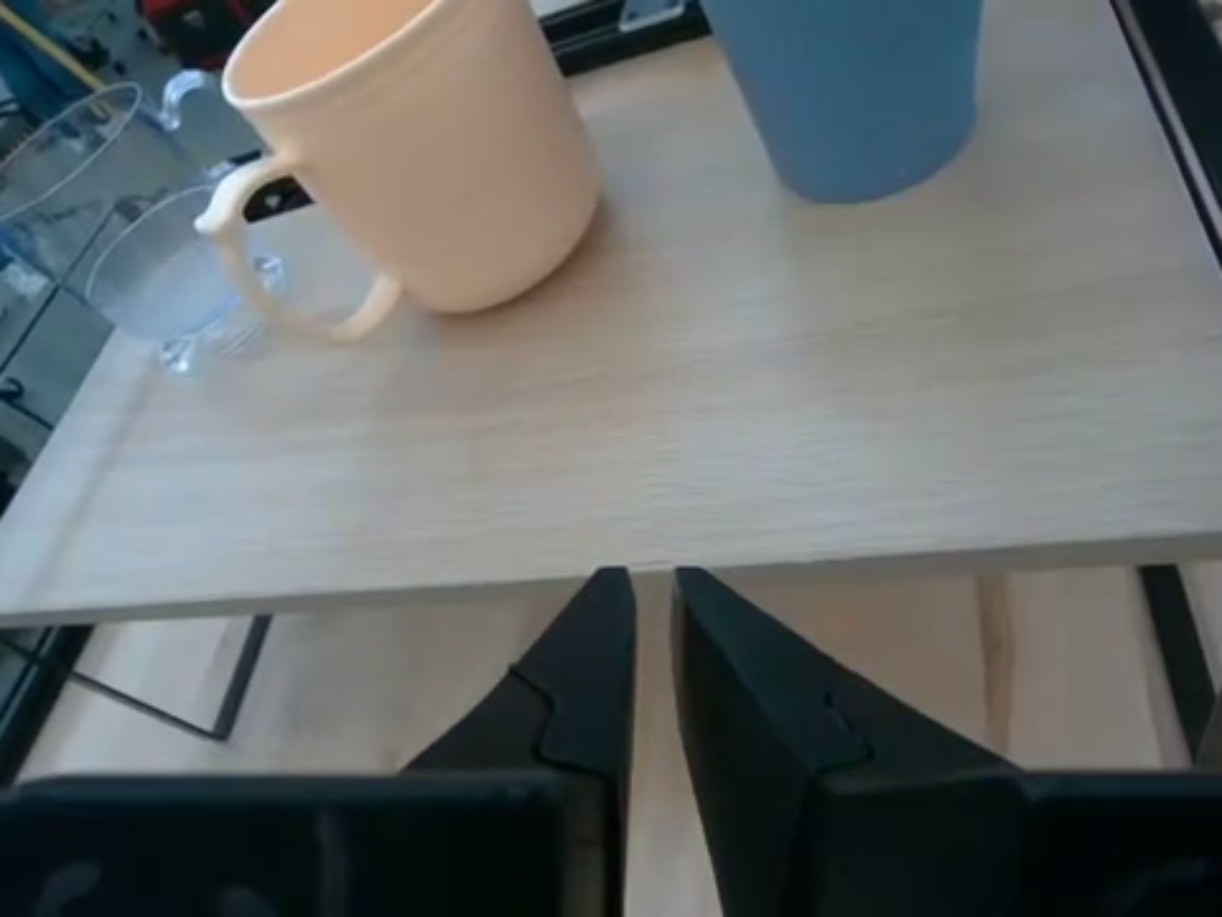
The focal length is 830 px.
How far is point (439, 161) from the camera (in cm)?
21.6
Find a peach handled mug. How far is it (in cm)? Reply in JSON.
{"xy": [403, 92], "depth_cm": 20.0}
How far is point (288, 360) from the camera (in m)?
0.302
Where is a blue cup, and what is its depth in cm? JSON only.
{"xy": [856, 67], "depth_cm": 19.2}
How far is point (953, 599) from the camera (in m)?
0.302
